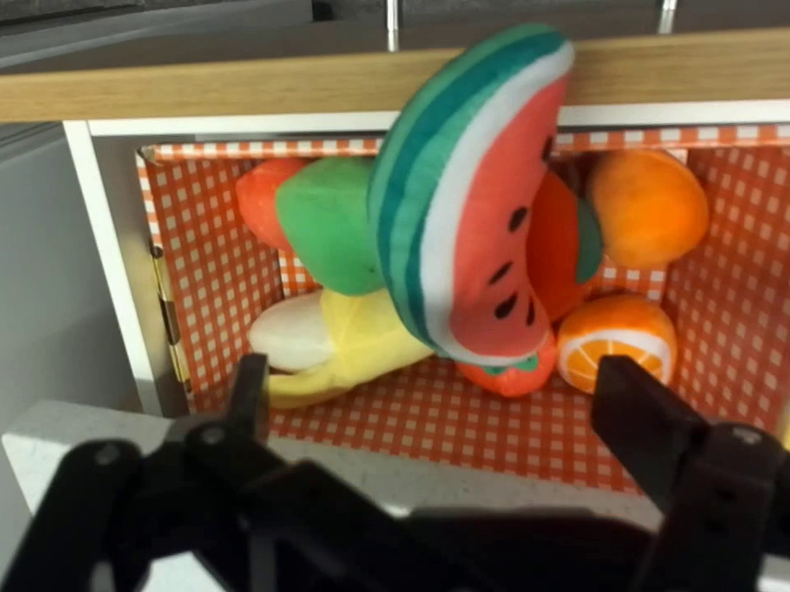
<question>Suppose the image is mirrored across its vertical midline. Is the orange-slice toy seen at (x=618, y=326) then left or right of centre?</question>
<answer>left</answer>
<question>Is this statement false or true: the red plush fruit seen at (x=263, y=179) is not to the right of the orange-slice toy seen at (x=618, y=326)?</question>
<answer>true</answer>
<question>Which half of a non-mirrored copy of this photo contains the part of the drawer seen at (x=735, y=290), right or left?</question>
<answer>right</answer>
